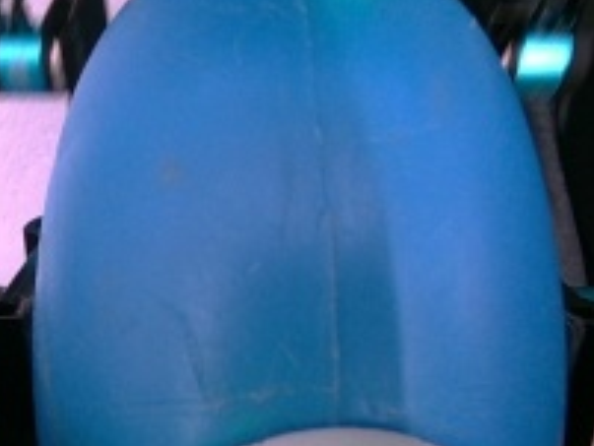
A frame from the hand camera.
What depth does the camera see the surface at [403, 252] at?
6.8 cm.
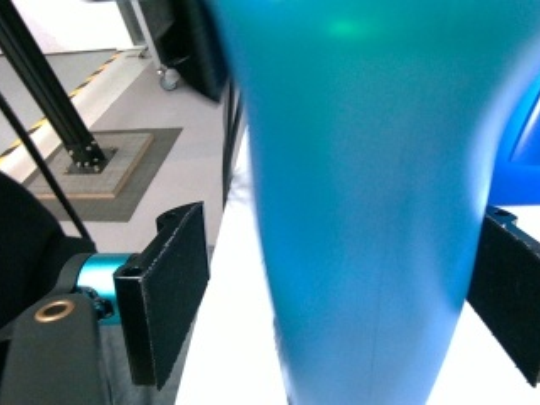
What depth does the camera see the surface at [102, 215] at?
137.0 cm.
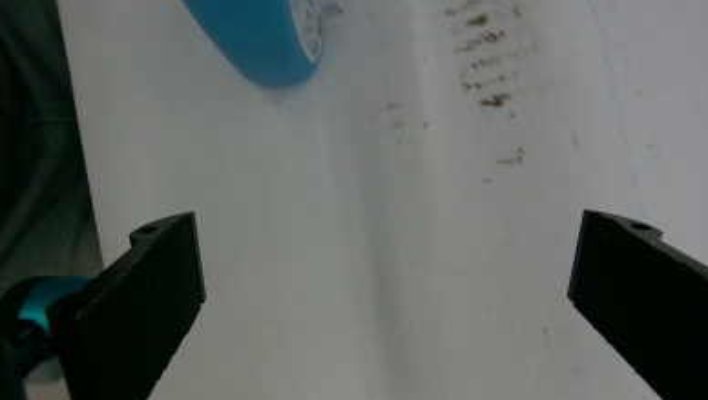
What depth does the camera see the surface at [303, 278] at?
21.9 cm.
